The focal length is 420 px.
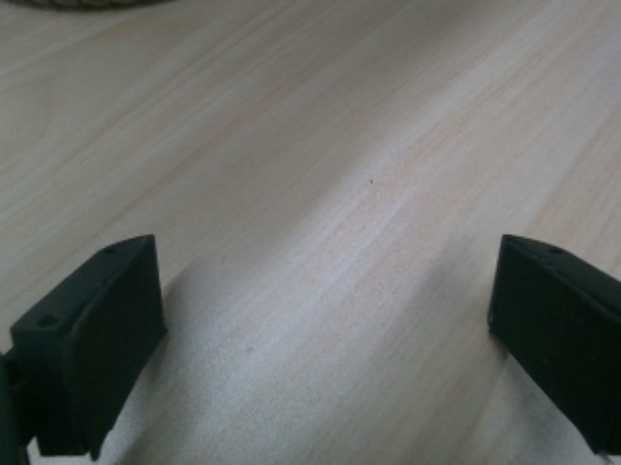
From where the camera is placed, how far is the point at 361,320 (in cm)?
10.7

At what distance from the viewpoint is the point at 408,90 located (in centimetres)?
14.7

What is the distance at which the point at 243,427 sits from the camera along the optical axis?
3.68 inches

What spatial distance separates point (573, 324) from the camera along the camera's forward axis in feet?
0.219

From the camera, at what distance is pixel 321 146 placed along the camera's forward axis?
133 millimetres

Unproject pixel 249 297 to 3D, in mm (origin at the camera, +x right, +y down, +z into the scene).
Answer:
(-16, 17, 108)

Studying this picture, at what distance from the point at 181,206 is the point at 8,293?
50 millimetres

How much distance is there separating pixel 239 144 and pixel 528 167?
0.090 meters

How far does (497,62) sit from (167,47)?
0.393 feet

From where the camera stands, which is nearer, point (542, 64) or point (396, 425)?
point (396, 425)

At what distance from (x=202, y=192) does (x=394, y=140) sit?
0.062 metres

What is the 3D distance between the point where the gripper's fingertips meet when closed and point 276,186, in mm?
27

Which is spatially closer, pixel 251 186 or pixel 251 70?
pixel 251 186

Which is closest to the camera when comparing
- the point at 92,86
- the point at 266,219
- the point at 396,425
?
the point at 396,425

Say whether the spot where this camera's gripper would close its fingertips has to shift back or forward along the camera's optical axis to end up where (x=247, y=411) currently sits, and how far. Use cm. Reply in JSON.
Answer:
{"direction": "back", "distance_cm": 1.9}

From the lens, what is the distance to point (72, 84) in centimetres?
13.9

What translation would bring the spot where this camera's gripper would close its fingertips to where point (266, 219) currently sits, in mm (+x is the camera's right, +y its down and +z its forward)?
(-15, -11, 5)

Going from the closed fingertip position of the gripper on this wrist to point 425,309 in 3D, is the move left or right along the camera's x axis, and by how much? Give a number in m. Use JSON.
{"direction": "right", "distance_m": 0.027}

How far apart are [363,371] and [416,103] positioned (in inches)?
3.55

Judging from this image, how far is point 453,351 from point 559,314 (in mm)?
39

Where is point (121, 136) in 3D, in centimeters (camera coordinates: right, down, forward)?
(-6.0, -3.0, 13.0)

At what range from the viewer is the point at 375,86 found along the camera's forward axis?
146mm

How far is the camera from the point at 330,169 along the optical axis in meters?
0.128

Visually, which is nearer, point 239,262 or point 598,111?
point 239,262

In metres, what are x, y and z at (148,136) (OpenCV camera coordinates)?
(-0.051, -0.030, 0.131)

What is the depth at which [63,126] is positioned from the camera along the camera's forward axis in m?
0.130

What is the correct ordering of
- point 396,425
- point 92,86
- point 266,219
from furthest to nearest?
point 92,86 > point 266,219 > point 396,425
